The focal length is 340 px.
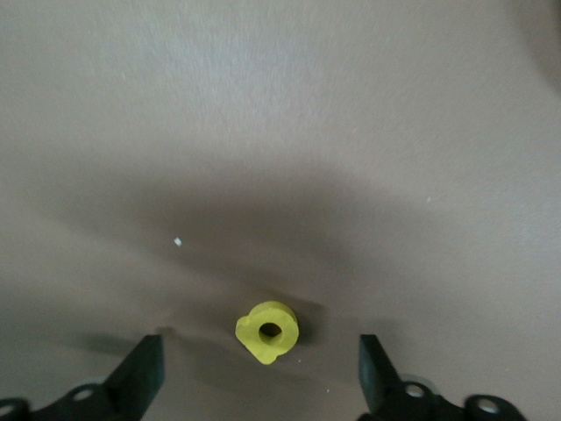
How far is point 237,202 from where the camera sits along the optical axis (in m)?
0.14

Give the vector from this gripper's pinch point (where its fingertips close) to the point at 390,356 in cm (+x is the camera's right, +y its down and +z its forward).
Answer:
(6.4, 0.9, 0.6)

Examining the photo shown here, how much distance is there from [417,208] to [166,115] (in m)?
0.12

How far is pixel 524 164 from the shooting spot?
0.15m

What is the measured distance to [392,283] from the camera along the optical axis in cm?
16.1

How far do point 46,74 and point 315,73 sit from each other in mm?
103

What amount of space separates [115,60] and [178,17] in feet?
0.10

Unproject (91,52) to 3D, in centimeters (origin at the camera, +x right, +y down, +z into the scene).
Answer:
(-7.3, -6.1, 12.7)

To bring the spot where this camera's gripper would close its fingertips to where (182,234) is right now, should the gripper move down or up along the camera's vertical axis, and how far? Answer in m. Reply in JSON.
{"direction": "up", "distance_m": 0.054}

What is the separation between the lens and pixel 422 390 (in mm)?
103

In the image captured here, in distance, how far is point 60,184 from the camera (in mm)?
137

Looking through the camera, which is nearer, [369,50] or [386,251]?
[369,50]

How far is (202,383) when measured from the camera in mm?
163

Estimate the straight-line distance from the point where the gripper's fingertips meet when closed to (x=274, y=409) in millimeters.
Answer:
37

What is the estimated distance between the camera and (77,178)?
0.14 meters

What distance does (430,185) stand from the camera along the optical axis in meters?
0.15

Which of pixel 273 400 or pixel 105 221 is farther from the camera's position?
pixel 273 400

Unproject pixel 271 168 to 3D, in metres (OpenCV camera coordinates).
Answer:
(-0.005, -0.019, 0.144)

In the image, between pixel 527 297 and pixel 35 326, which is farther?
pixel 527 297

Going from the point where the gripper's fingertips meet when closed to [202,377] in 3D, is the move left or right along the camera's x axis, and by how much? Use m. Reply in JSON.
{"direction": "left", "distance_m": 0.029}

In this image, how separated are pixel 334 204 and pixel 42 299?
134mm

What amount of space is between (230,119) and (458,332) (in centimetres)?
15.1

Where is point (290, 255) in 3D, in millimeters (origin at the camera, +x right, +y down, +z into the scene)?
(3, 19, 153)

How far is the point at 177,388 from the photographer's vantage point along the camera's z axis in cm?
16.3
